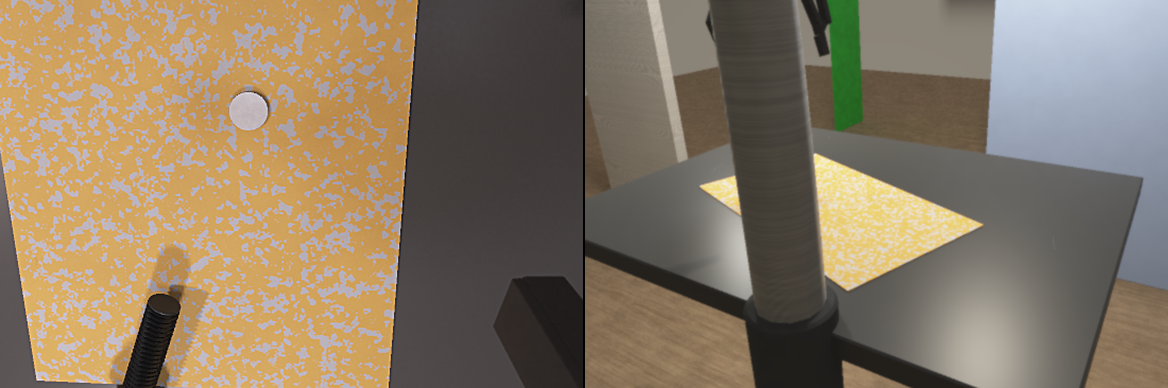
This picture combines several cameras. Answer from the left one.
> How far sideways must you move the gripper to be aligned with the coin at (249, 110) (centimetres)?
1.5 cm right
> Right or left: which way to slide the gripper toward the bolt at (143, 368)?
Left
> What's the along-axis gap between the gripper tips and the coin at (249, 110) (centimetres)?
18.8 cm
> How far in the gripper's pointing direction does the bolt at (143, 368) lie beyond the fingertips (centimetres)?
13.3 cm
